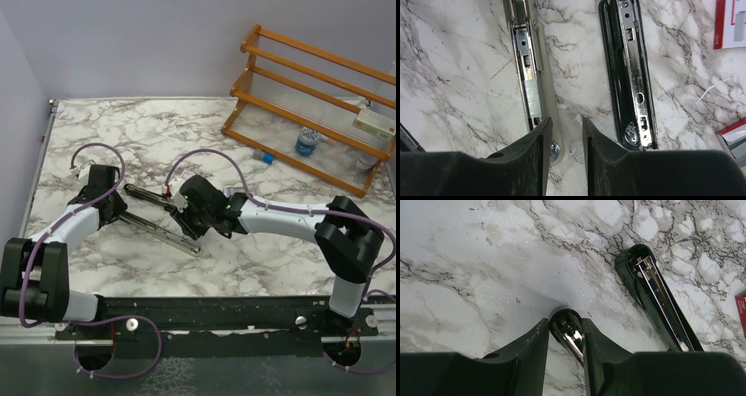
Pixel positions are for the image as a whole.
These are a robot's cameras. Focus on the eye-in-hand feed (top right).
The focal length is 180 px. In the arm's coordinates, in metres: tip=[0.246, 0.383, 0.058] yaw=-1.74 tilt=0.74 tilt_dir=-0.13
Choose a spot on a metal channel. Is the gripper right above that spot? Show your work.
Metal channel: pixel (522, 45)
Spot straight below the gripper: (570, 111)
Offset right in the image ≈ -0.041 m
Offset up in the image ≈ 0.066 m
Image right, in the arm's axes = (cos(yaw), sin(yaw)) = (cos(-1.74), sin(-1.74)) = (-0.168, -0.986)
Image up, in the arm's axes = (-sin(yaw), cos(yaw)) = (0.986, -0.168)
Move = offset right · image right + offset up · image up = -0.041 · (-0.168, -0.986) + 0.066 · (0.986, -0.168) = (0.072, 0.029) m
Target = tip + move = (0.246, 0.383) + (0.072, 0.029) = (0.318, 0.412) m
Distance to move = √(0.072² + 0.029²) = 0.078 m
Lined up (within 0.02 m)? 0.078 ≥ 0.02, so no
